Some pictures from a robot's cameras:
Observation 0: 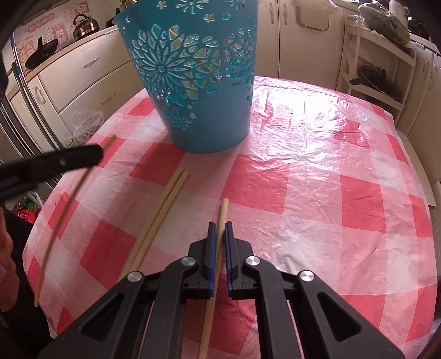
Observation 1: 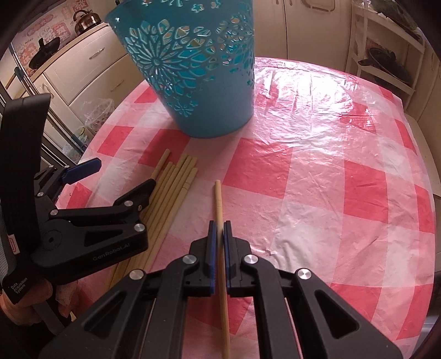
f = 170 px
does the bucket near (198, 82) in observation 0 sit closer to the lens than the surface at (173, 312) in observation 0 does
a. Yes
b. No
b. No

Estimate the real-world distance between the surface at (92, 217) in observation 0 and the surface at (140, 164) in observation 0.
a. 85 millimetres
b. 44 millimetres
a. 85 millimetres

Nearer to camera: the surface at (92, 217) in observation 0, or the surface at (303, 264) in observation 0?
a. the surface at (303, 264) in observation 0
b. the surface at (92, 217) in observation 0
a. the surface at (303, 264) in observation 0

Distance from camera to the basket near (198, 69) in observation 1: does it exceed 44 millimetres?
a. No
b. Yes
b. Yes

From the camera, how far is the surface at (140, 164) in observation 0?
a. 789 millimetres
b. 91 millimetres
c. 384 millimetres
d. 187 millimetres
d. 187 millimetres

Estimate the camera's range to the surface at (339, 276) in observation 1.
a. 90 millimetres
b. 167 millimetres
a. 90 millimetres

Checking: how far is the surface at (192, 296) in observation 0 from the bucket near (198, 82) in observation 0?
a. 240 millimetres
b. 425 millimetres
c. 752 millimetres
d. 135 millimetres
d. 135 millimetres

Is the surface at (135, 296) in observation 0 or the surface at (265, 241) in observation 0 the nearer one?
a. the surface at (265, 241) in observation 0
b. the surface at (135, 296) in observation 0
b. the surface at (135, 296) in observation 0

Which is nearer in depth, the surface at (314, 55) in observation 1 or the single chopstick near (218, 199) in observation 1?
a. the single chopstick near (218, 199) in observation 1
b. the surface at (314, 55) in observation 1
a. the single chopstick near (218, 199) in observation 1

